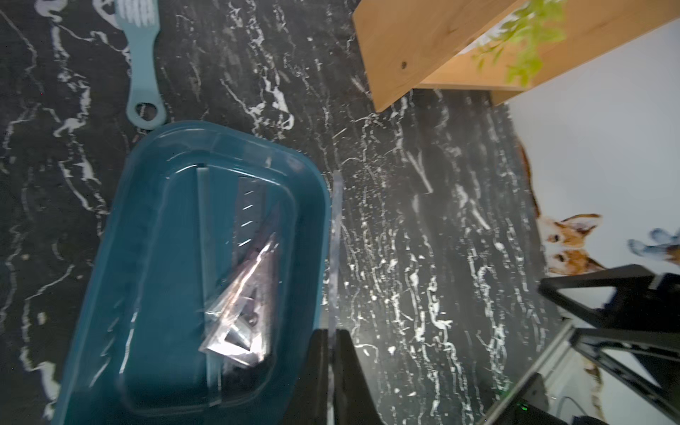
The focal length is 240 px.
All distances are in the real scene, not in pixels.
[request] how far the spot at (216,165) from the spot at (321,214)
[reply] 119 millimeters.
[request] Please report the distance between the lens and the spot at (231,214).
[reply] 253 millimeters.
[request] If you measured straight from the spot at (231,214) to the spot at (86,209) with a ruler, what would you get?
[reply] 115 millimeters.
